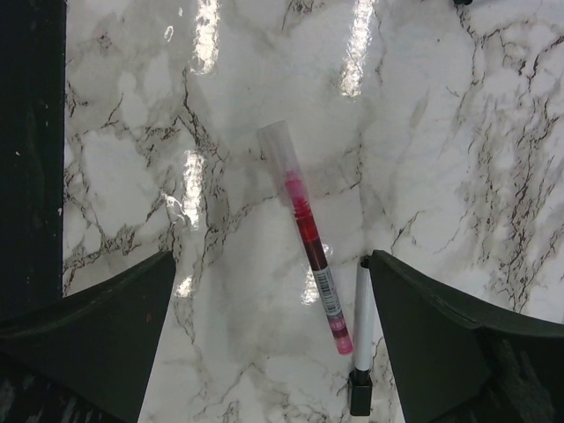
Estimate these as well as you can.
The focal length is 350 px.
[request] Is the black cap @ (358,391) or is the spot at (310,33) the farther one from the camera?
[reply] The black cap @ (358,391) is further.
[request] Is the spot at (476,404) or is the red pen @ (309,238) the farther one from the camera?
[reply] The red pen @ (309,238) is further.
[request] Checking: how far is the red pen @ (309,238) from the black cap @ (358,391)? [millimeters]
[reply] ~104mm
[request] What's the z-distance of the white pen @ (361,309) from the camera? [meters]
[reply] About 0.206m.
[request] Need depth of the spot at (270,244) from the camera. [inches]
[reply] Looks like 7.8in.
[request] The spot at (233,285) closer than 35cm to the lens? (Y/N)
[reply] Y.
